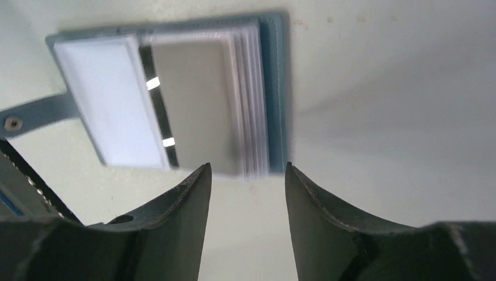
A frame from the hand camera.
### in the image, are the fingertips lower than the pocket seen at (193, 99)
Yes.

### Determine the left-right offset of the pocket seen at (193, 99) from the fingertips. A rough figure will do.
Best guess: 0.03m to the left.

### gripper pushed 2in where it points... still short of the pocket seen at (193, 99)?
No.

